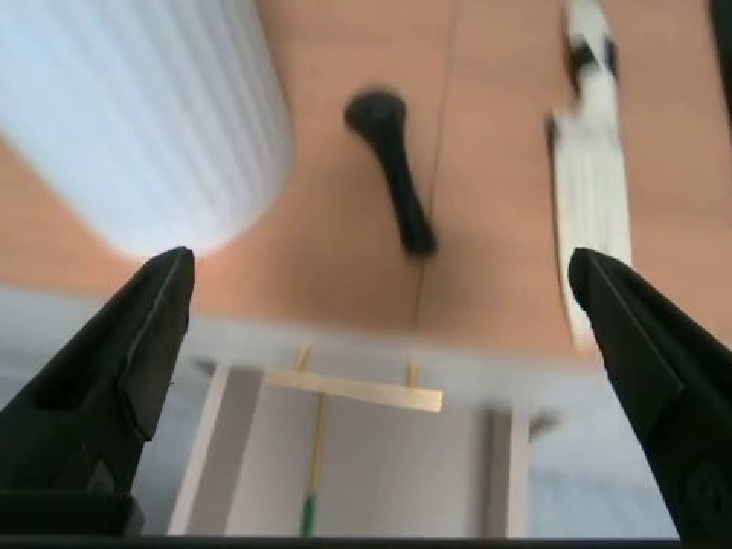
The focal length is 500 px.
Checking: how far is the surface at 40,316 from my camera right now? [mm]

396 millimeters

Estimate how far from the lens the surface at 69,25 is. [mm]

182 millimeters

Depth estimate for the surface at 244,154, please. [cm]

29.5 centimeters

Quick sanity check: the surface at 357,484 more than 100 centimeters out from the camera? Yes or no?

no

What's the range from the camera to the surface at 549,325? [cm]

30.7 centimeters

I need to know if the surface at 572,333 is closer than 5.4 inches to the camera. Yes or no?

no

